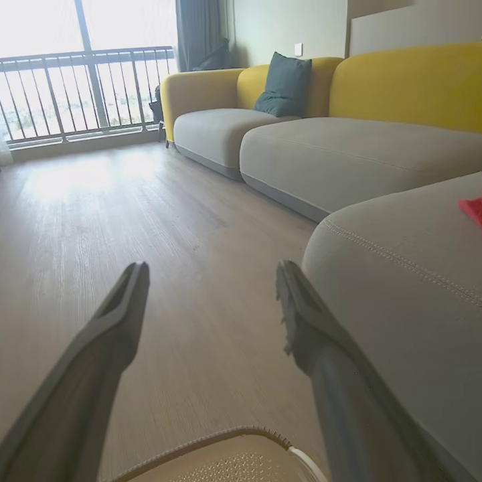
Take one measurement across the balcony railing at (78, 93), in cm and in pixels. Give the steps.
Real span ≈ 79.6 cm
Edge pixels: (75, 52), (82, 137)
Span in pixels = √((82 − 75)² + (137 − 52)²) = 85 px
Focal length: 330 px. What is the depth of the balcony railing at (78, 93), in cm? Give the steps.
Distance from the camera = focal length × real span ÷ span in pixels = 330 × 79.6 ÷ 85 = 309.0 cm
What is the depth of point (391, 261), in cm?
50.9
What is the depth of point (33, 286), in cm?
110.3
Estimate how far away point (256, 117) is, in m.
1.838
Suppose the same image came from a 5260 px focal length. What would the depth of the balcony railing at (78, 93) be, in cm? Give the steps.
Distance from the camera = focal length × real span ÷ span in pixels = 5260 × 79.6 ÷ 85 = 4925.8 cm
